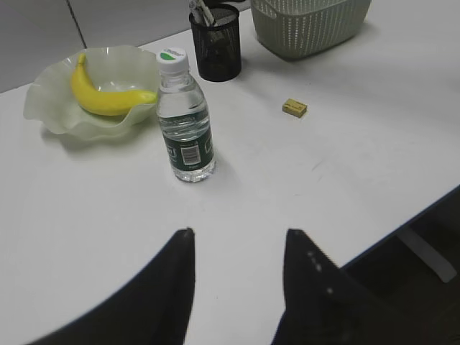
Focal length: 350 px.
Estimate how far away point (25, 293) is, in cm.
36.6
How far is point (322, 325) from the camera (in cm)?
7.4
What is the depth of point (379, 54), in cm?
62.4
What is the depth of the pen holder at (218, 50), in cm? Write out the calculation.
True span ≈ 7.3 cm
Edge pixels: (195, 47), (239, 39)
Apparent span = √((239 - 195)² + (47 - 39)²) = 45 px
Distance = focal length · true span / apparent span = 350 · 7.3 / 45 = 56.8 cm
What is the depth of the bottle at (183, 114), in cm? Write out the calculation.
True span ≈ 5.3 cm
Edge pixels: (158, 118), (207, 111)
Apparent span = √((207 - 158)² + (118 - 111)²) = 49 px
Distance = focal length · true span / apparent span = 350 · 5.3 / 49 = 37.9 cm
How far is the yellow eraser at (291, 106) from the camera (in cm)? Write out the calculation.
True span ≈ 3.4 cm
Edge pixels: (284, 103), (305, 112)
Apparent span = √((305 - 284)² + (112 - 103)²) = 23 px
Distance = focal length · true span / apparent span = 350 · 3.4 / 23 = 51.7 cm
